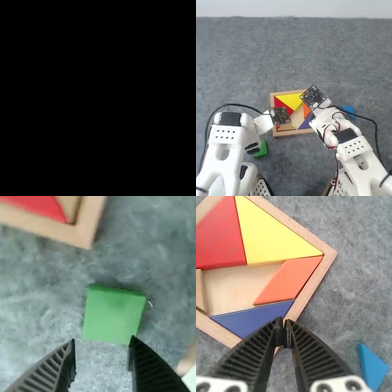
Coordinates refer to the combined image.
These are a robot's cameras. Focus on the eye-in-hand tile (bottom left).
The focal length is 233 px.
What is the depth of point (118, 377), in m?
0.179
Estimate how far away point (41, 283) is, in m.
0.148
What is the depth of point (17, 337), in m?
0.165
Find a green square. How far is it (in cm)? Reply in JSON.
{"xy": [113, 314], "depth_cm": 14.9}
